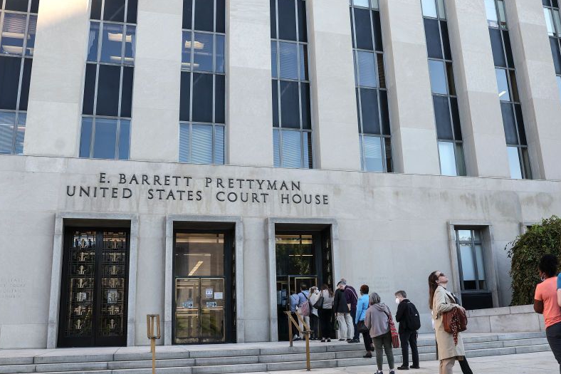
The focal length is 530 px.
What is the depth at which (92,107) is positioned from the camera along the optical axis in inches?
725

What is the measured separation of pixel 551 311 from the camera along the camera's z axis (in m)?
6.67

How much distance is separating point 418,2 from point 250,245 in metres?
12.5

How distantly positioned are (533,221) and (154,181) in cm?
1443

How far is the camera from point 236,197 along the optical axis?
18.0 m

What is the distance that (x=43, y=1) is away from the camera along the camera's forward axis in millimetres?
18770

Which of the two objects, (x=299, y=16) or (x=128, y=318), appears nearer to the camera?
(x=128, y=318)

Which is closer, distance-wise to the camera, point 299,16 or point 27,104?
point 27,104

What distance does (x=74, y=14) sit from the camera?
744 inches

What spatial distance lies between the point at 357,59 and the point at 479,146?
19.5ft

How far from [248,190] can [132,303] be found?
517 centimetres

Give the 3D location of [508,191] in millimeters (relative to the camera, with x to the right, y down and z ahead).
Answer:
(9002, 169, 20627)

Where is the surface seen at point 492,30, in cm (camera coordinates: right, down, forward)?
(935, -691, 2320)

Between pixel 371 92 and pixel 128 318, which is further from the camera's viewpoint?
pixel 371 92

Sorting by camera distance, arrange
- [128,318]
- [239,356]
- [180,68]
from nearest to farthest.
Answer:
[239,356] → [128,318] → [180,68]

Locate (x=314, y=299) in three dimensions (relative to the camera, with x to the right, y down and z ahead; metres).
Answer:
(1.04, 3.46, 16.26)

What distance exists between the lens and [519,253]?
18046 millimetres

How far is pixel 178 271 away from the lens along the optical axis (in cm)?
1782

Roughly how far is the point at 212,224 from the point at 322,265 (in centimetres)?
424

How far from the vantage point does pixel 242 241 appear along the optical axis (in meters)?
17.7

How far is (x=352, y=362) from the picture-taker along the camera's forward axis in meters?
12.7

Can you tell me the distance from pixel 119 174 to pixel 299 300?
708 cm

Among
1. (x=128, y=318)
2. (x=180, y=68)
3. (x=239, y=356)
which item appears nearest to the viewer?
(x=239, y=356)
